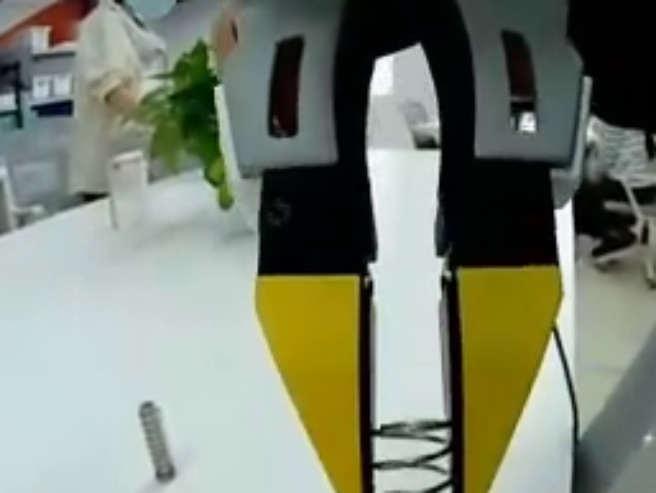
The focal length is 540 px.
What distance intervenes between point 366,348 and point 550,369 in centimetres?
40.2

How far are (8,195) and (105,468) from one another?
287.3 cm

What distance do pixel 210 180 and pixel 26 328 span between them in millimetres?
369

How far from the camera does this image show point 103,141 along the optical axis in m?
1.57

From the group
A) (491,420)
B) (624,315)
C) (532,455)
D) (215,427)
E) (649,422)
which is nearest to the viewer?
(491,420)

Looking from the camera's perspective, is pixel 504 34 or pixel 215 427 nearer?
pixel 504 34

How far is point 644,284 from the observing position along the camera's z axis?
9.092 ft

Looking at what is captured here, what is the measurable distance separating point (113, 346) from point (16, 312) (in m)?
0.23

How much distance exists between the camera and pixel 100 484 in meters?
0.33

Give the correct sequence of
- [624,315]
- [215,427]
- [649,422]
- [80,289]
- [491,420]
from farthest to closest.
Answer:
[624,315]
[80,289]
[215,427]
[649,422]
[491,420]

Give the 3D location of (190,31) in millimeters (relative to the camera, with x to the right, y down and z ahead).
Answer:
(-1673, -2504, 5849)

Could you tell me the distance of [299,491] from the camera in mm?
317

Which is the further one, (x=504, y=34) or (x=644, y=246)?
(x=644, y=246)

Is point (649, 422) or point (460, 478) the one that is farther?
point (649, 422)

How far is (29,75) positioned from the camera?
3.63m

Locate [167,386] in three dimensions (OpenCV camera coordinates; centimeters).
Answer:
(-14.5, 11.9, 45.2)

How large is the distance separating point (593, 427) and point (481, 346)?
303 millimetres

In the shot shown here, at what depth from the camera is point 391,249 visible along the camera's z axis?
80.4cm

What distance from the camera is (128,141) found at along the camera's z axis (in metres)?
1.57

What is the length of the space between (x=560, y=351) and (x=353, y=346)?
15.93 inches

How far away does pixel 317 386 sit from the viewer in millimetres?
95

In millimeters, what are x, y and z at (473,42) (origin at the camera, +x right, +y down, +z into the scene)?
(30, -46, 110)

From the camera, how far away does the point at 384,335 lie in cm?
52.4
